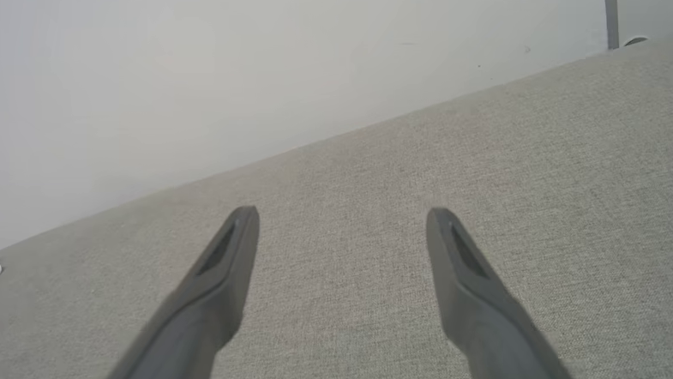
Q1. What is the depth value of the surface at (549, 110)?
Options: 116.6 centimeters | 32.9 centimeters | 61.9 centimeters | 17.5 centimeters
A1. 32.9 centimeters

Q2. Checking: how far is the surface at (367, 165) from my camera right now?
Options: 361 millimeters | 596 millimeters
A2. 361 millimeters

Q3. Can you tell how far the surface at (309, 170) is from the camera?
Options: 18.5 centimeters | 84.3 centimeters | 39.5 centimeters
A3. 39.5 centimeters

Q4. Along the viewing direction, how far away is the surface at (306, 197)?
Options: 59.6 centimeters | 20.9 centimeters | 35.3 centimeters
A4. 35.3 centimeters

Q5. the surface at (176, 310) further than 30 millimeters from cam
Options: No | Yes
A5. Yes

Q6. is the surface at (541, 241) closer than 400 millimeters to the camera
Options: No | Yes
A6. Yes

